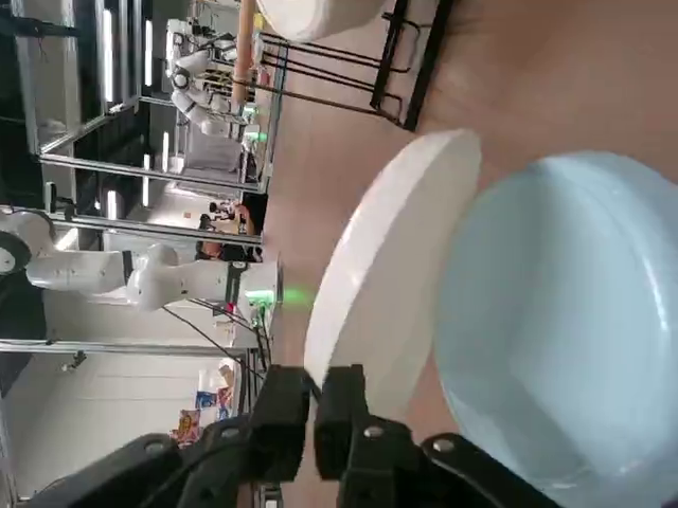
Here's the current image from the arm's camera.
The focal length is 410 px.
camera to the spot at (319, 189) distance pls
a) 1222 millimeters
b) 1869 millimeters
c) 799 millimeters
c
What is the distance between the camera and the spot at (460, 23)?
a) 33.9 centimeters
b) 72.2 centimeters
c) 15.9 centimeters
a
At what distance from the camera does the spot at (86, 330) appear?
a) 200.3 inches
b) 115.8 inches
a
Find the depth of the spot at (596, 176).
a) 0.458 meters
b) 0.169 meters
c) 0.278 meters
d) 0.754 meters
b
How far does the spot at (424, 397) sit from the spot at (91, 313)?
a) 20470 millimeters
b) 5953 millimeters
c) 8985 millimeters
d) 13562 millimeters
b
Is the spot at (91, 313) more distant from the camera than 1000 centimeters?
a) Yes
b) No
b
